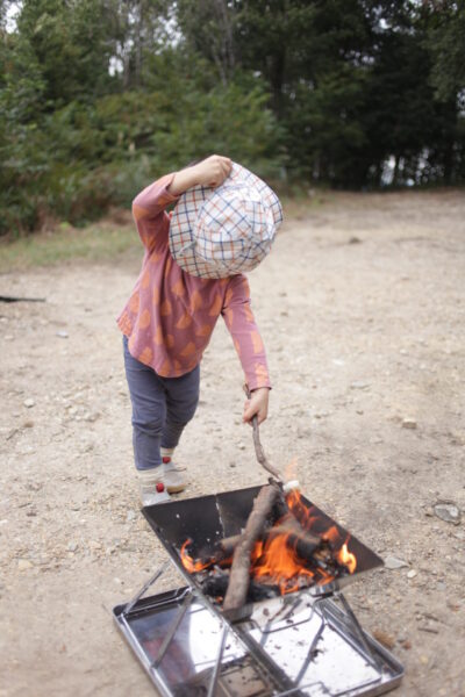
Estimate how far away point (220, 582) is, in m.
1.826
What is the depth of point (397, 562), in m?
2.730
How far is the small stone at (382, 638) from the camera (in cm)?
228.9
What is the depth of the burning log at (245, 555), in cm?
193.9
